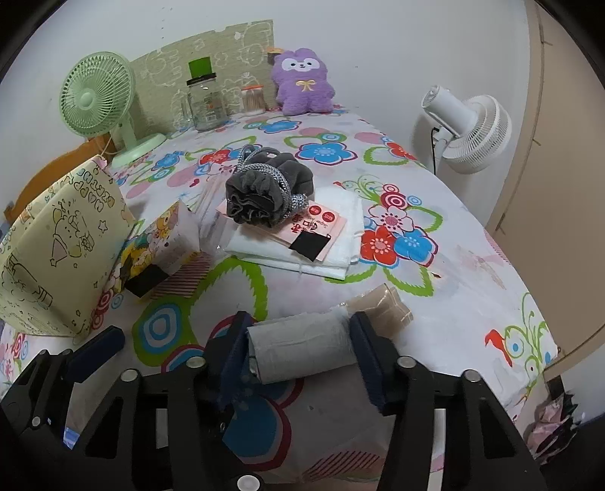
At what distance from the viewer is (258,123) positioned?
43.8 cm

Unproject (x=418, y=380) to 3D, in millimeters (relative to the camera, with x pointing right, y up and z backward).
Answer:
(40, -41, -63)

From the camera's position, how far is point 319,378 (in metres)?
0.109

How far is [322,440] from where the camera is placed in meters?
0.086

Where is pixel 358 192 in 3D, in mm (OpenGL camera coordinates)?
(57, 66, -219)

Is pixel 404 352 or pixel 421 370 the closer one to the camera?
pixel 421 370

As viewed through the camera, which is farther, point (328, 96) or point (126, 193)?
point (328, 96)

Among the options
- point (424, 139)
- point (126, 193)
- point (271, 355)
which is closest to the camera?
point (271, 355)

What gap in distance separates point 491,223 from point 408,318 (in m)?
1.300

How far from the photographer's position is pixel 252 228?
0.161 m

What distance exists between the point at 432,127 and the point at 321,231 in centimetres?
81.2

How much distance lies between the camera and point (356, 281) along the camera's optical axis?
14.9 centimetres

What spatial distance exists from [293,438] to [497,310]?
15.4cm

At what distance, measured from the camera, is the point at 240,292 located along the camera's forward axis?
0.493 feet

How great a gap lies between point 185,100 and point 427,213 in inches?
26.97

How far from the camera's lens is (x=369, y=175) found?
0.242 m

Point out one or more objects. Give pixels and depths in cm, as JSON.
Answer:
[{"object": "table", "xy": [465, 280], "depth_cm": 13.9}, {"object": "grey pouf", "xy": [264, 189], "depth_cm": 12.1}, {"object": "pink packet", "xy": [321, 227], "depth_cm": 15.3}, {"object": "beige roll", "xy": [382, 308], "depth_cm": 11.6}]

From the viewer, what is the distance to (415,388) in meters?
0.060
